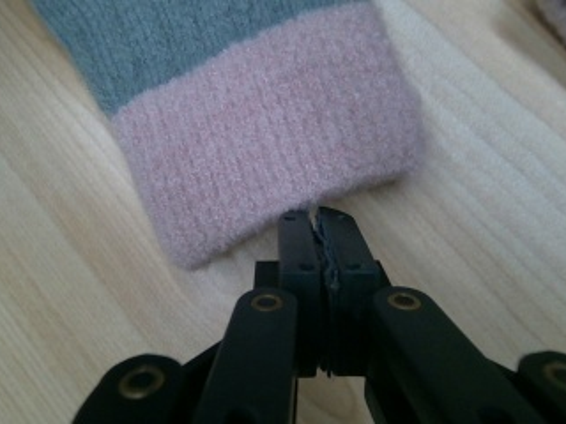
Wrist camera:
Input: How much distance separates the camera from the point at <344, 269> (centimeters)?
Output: 8
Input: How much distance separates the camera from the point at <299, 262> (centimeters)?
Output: 8
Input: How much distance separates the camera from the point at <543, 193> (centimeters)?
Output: 11
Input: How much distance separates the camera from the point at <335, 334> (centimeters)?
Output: 8
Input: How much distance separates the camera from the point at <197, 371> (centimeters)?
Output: 6
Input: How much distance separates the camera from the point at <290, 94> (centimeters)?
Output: 12
